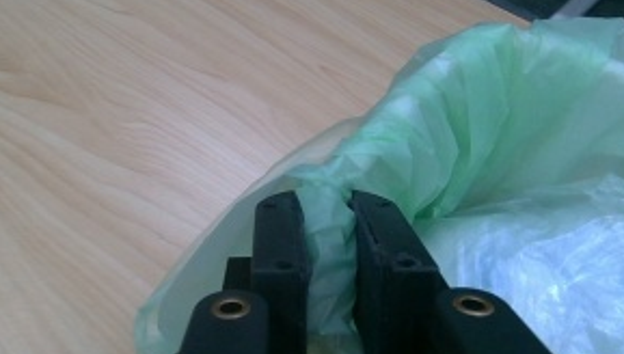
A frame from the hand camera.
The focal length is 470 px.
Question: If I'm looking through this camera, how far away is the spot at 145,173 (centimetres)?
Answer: ~29.1 centimetres

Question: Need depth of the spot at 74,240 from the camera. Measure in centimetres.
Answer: ~25.7 centimetres

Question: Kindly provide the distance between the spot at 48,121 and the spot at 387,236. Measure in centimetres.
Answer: ~29.5 centimetres

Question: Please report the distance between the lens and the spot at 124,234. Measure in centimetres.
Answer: ~26.4 centimetres

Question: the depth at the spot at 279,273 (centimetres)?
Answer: ~7.3 centimetres

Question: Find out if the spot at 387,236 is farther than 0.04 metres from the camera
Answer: yes

